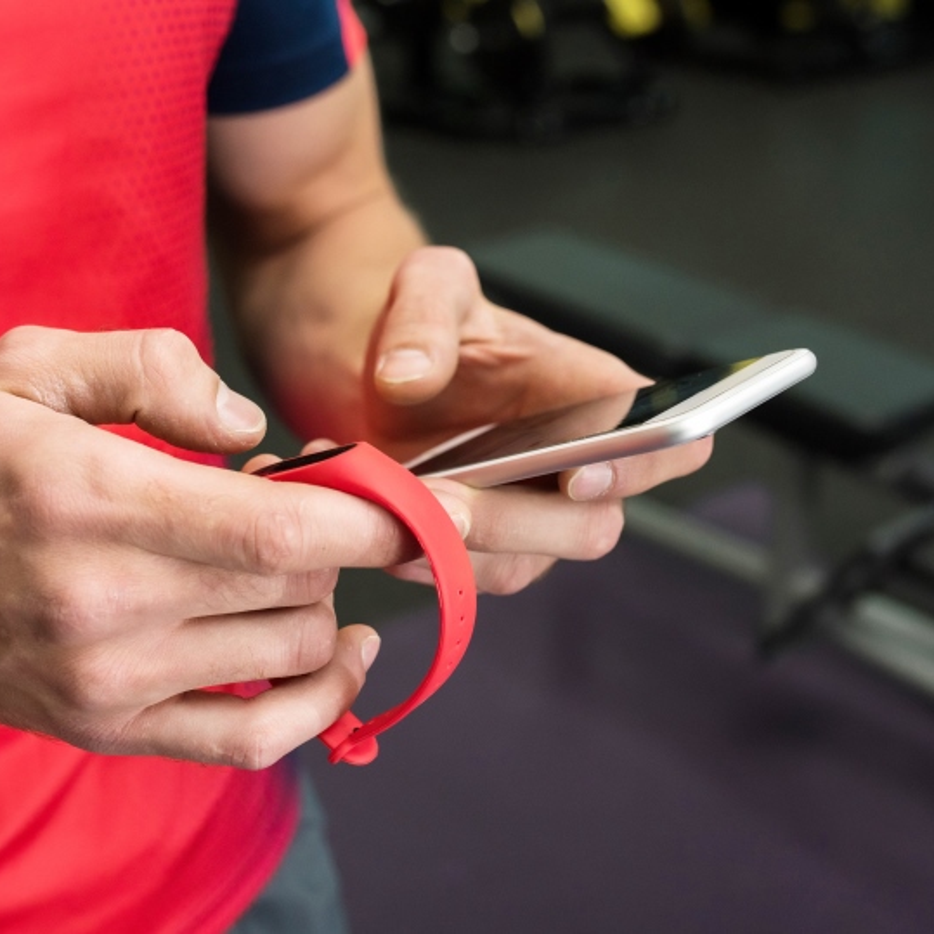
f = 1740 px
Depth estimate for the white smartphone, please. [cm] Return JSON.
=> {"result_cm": 41.0}
